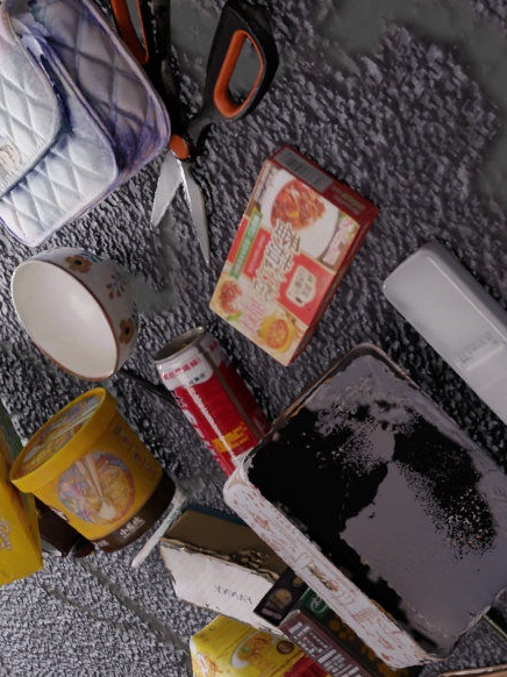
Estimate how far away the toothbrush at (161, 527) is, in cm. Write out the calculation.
Edge pixels: (184, 491), (135, 568)
True span parallel to the image plane ~ 9.1 cm
Span in pixels = sqrt((184 - 135)**2 + (568 - 491)**2) = 91 px
Focal length ~ 1070 px
Distance from the camera = focal length * true span / span in pixels = 1070 * 9.1 / 91 = 107.0 cm
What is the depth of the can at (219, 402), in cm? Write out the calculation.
Edge pixels: (174, 339), (250, 451)
True span parallel to the image plane ~ 10.8 cm
Span in pixels = sqrt((250 - 174)**2 + (451 - 339)**2) = 135 px
Distance from the camera = focal length * true span / span in pixels = 1070 * 10.8 / 135 = 85.6 cm
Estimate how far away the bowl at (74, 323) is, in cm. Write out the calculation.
Edge pixels: (76, 248), (76, 377)
True span parallel to the image plane ~ 10.4 cm
Span in pixels = 377 - 248 = 129 px
Distance from the camera = focal length * true span / span in pixels = 1070 * 10.4 / 129 = 86.3 cm
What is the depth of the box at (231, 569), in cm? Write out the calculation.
Edge pixels: (159, 539), (276, 581)
True span parallel to the image plane ~ 11.4 cm
Span in pixels = sqrt((276 - 159)**2 + (581 - 539)**2) = 124 px
Distance from the camera = focal length * true span / span in pixels = 1070 * 11.4 / 124 = 98.4 cm
